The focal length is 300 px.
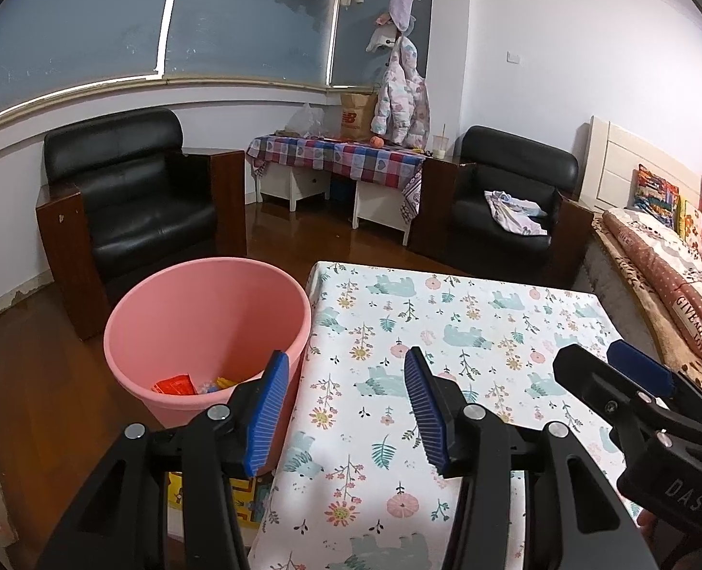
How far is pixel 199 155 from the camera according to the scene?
101.8cm

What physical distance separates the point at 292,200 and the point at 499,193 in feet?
4.43

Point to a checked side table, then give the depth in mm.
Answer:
(340, 155), 1619 mm

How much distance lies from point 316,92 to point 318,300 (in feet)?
8.09

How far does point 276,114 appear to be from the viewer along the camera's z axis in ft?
6.41

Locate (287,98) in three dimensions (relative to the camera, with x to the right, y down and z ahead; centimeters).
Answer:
(-49.3, -145.2, 194.8)

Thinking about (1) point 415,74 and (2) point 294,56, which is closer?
(1) point 415,74

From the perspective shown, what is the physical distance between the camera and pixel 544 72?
49.54 inches

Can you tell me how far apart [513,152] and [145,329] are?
1951 mm

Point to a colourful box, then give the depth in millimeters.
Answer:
[244, 501], 296 millimeters

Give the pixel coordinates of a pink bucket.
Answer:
[210,319]

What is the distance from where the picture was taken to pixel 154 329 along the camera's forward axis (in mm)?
304

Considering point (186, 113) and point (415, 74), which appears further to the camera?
point (415, 74)

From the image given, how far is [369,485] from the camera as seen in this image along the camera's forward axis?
179 mm

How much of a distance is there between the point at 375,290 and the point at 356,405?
179 mm

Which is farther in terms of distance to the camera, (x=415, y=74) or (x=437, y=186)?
(x=415, y=74)

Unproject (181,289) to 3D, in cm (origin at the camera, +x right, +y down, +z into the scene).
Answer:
(-21.6, 0.7, 33.4)

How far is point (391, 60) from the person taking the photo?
4.853ft

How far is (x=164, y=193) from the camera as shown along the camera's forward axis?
116.3 cm

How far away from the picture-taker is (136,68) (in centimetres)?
93.6
